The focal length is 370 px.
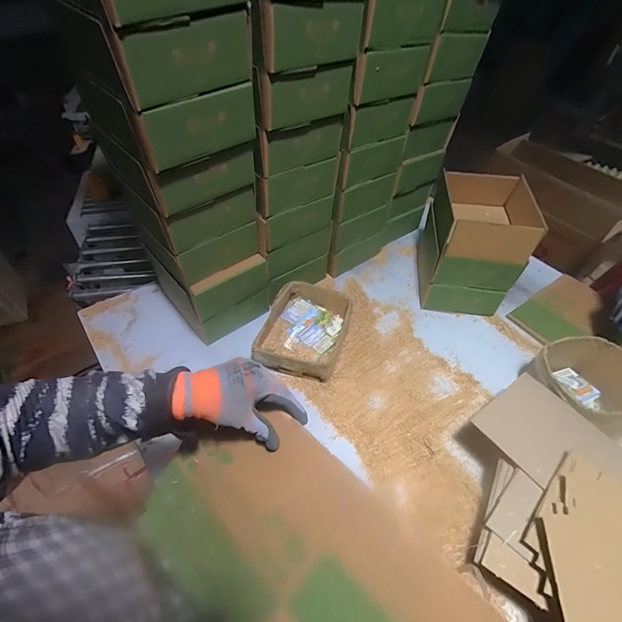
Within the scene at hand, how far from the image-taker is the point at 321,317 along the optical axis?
90.4 centimetres

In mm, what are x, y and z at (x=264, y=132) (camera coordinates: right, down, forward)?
(-84, -316, 673)

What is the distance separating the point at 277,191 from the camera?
0.785 metres

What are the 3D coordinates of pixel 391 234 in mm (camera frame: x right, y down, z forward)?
(251, -235, 1163)

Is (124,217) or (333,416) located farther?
(124,217)

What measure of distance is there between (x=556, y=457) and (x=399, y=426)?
27.0 cm

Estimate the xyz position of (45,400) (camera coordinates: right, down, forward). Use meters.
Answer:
(-0.284, 0.096, 0.380)

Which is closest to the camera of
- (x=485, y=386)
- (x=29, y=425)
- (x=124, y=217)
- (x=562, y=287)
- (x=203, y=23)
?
(x=29, y=425)

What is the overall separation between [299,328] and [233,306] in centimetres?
16.8

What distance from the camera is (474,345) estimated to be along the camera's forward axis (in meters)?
0.916

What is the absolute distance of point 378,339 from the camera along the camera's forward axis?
0.918 meters

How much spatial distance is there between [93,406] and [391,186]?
0.865m

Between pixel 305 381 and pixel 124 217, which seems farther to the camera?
pixel 124 217

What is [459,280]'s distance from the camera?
0.919 meters

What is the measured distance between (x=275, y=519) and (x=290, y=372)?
38.0 centimetres

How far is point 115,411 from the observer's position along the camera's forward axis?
1.288ft

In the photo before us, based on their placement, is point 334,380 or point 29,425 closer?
point 29,425

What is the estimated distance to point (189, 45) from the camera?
0.530 meters

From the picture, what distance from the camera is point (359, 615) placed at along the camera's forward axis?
397 mm

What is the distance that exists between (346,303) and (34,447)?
2.204ft

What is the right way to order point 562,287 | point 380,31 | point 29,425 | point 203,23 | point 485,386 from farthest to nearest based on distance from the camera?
point 562,287, point 485,386, point 380,31, point 203,23, point 29,425

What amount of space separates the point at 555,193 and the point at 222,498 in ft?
5.572

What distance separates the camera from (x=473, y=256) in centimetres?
86.3
